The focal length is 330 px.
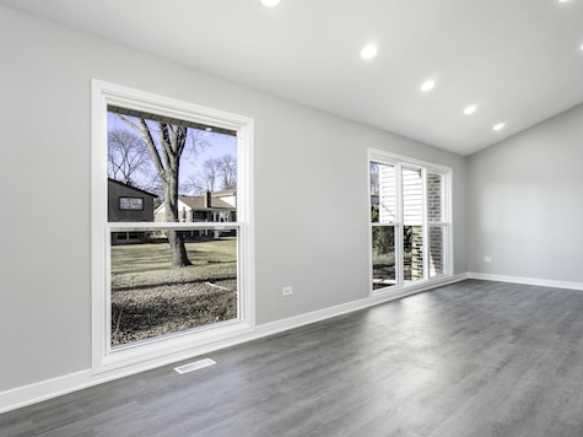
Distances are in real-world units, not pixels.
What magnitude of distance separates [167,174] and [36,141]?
3.03ft

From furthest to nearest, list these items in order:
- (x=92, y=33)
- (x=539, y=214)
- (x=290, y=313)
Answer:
(x=539, y=214) → (x=290, y=313) → (x=92, y=33)

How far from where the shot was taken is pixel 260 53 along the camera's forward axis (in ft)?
10.2

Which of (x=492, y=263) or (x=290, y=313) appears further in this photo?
(x=492, y=263)

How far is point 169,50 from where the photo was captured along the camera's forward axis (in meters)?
2.94

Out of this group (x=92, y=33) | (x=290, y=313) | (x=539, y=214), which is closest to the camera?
(x=92, y=33)

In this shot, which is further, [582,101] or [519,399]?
[582,101]

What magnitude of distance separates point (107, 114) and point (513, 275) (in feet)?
23.5

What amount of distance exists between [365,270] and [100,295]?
3290 millimetres

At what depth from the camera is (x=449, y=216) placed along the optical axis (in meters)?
6.69

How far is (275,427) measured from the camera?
1.95 m

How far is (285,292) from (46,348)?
2119 millimetres

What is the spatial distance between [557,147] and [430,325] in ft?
15.3

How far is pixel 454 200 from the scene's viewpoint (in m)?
6.75

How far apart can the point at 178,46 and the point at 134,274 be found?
1.98m

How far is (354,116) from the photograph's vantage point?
4575 mm

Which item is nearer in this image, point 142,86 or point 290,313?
point 142,86

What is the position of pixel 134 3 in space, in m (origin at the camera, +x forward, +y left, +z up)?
(2.45, 1.08, 1.50)

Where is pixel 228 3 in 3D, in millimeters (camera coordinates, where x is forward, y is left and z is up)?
(2536, 449, 1598)

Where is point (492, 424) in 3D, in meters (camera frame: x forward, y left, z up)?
(1.85, -1.20, -1.22)

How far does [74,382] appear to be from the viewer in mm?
2557

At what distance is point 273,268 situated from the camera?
12.2 feet

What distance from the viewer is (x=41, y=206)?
2.49 meters
